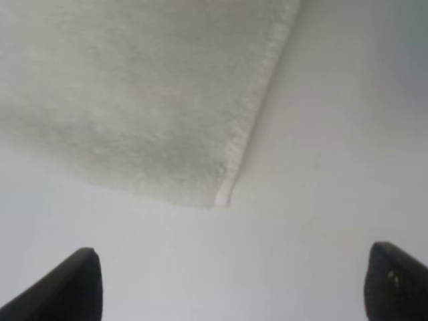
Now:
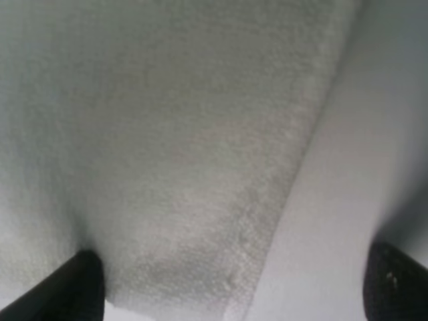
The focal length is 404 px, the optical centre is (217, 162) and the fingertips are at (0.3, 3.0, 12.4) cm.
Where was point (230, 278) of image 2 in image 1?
[223, 163]
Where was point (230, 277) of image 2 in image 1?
[222, 162]
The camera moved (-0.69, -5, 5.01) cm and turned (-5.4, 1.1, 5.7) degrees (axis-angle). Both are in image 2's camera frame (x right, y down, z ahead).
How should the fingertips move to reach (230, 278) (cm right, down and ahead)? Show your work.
Same point in image 1: (223, 163)
Lens distortion: small
With the camera's turn undone = (223, 163) rotated by (5.4, -1.1, -5.7) degrees = (213, 125)
Shift in y = 125 − 278 = -153 px
Pixels from centre = 125 − 162 = -37 px
Depth = (focal length × move down − pixels from centre × move ahead) / shift = (404 × (-5) − (-37) × 5.01) / (-153) = (-2020 − (-185.37)) / (-153) = -1834.63 / (-153) = 12.0 cm
Right of the camera = (x − centre x) × depth / focal length = (230 − 217) × 12.0 / 404 = 0.4 cm
Down from the camera = (y − centre y) × depth / focal length = (278 − 162) × 12.0 / 404 = 3.4 cm
Offset = (right, down, depth) − fingertips = (0.4, 3.4, 12.0) − (0.3, 3.0, 12.4) = (0.1, 0.4, -0.4) cm
Is that point where the fingertips would close? yes
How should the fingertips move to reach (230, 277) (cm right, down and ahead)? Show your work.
Same point in image 1: (222, 162)
Lens distortion: small
With the camera's turn undone = (222, 162) rotated by (5.4, -1.1, -5.7) degrees = (212, 124)
Shift in y = 124 − 277 = -153 px
Pixels from centre = 124 − 162 = -38 px
Depth = (focal length × move down − pixels from centre × move ahead) / shift = (404 × (-5) − (-38) × 5.01) / (-153) = (-2020 − (-190.38)) / (-153) = -1829.62 / (-153) = 12.0 cm
Right of the camera = (x − centre x) × depth / focal length = (230 − 217) × 12.0 / 404 = 0.4 cm
Down from the camera = (y − centre y) × depth / focal length = (277 − 162) × 12.0 / 404 = 3.4 cm
Offset = (right, down, depth) − fingertips = (0.4, 3.4, 12.0) − (0.3, 3.0, 12.4) = (0.1, 0.4, -0.4) cm
Is that point where the fingertips would close? yes
